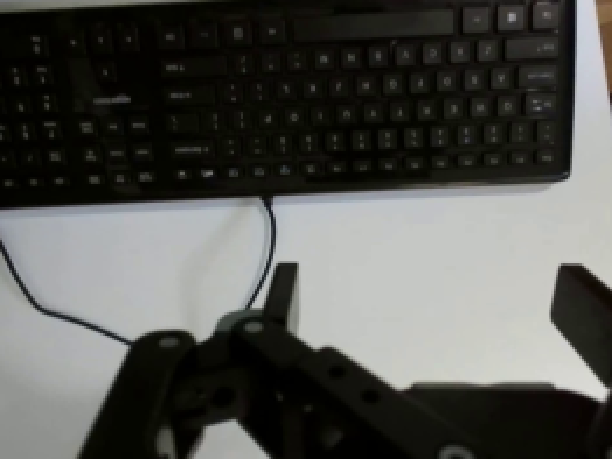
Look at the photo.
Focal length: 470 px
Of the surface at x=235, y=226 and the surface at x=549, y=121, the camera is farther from the surface at x=235, y=226.
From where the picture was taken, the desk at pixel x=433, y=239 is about 37.5 centimeters away.
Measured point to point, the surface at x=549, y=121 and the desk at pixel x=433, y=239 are 12.0 centimeters apart.
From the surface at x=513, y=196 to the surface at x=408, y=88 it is 12.0 centimeters.
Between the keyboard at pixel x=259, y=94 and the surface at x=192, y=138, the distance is 5.9 centimeters.
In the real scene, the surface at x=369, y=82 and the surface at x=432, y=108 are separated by 4.9 centimeters, point to point.
